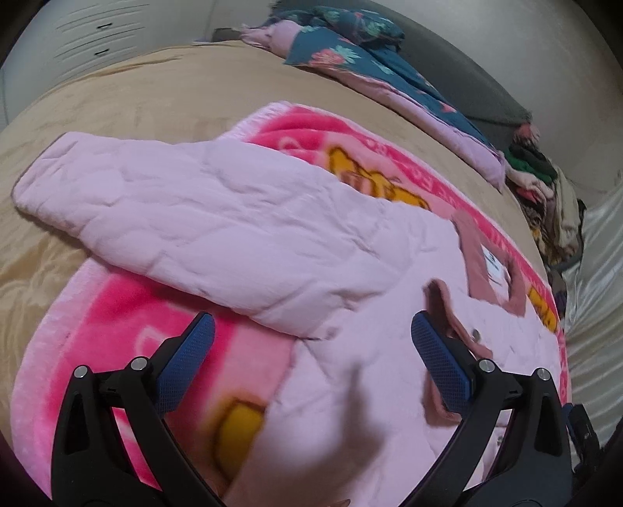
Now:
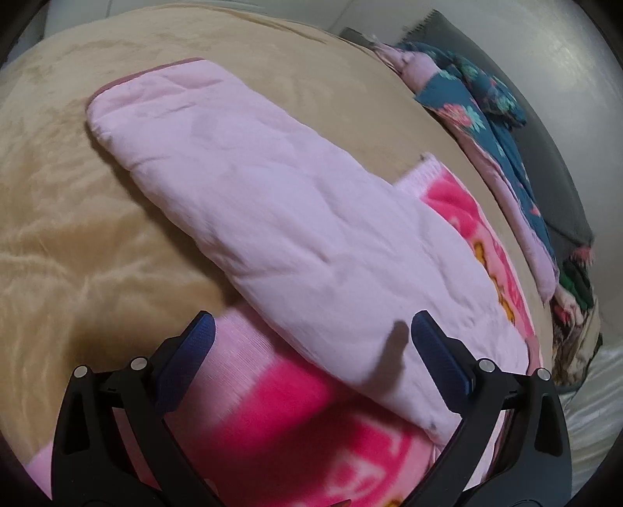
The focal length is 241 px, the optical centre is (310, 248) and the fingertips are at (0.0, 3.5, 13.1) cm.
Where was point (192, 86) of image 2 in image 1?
[61, 154]
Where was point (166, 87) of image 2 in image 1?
[47, 163]
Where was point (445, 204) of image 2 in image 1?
[278, 132]
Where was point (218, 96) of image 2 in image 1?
[74, 153]
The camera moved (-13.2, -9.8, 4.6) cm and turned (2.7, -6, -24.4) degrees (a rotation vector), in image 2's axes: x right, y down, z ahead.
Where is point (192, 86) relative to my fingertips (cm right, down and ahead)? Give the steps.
In image 1: (61, 154)
Lens distortion: too large to triangulate
Estimated depth ≈ 15.7 cm
Right of the camera ≈ -10.5 cm
Down from the camera ≈ -14.3 cm
From the fingertips = (right, down, depth) - fingertips = (-10.5, -14.3, 15.7) - (0.0, 3.5, 13.1) = (-10.5, -17.8, 2.6) cm
Would closing now pinch that exact spot? no
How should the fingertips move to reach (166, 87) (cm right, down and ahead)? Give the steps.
In image 1: (47, 163)
Lens distortion: too large to triangulate
Estimated depth ≈ 14.0 cm
Right of the camera ≈ -12.2 cm
Down from the camera ≈ -13.6 cm
From the fingertips = (right, down, depth) - fingertips = (-12.2, -13.6, 14.0) - (0.0, 3.5, 13.1) = (-12.2, -17.1, 0.9) cm
Would closing now pinch that exact spot? no
